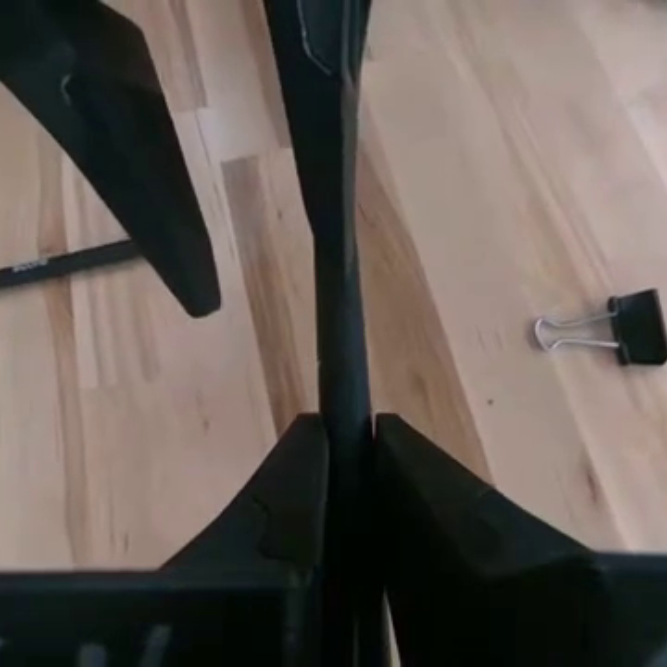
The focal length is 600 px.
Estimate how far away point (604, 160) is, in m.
0.31
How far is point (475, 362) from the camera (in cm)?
27.6
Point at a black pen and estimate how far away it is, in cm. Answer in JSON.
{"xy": [52, 267], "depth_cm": 30.4}
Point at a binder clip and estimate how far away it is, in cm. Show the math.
Pixel: (634, 314)
Endpoints: (543, 349), (664, 325)
Size in pixels = √((664 − 543)² + (349 − 325)²) = 123 px
True size ≈ 5.3 cm
Depth = focal length × true size ÷ size in pixels = 600 × 5.3 ÷ 123 = 25.9 cm
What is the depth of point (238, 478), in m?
0.26
